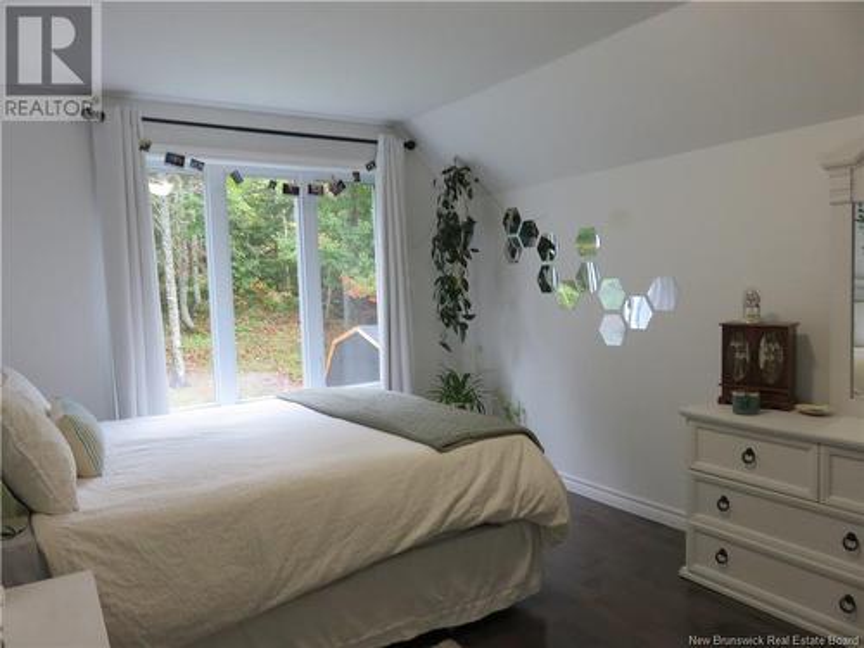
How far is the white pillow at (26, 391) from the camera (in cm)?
222.1
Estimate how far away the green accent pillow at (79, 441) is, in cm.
208.2
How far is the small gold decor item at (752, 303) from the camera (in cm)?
266.0
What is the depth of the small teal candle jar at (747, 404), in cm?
245.5
